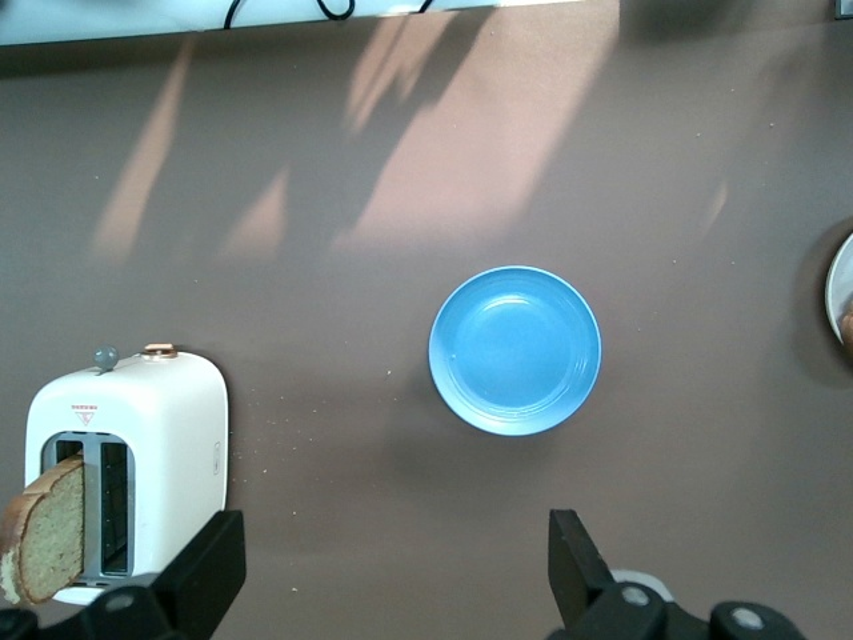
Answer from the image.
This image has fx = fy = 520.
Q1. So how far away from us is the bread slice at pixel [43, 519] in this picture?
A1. Looks like 43.2 centimeters.

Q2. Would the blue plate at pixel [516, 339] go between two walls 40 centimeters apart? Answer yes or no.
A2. yes

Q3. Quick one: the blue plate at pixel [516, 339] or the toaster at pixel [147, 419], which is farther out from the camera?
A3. That's the blue plate.

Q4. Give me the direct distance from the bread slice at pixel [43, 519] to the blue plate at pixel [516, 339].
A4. I'd say 48.9 centimeters.

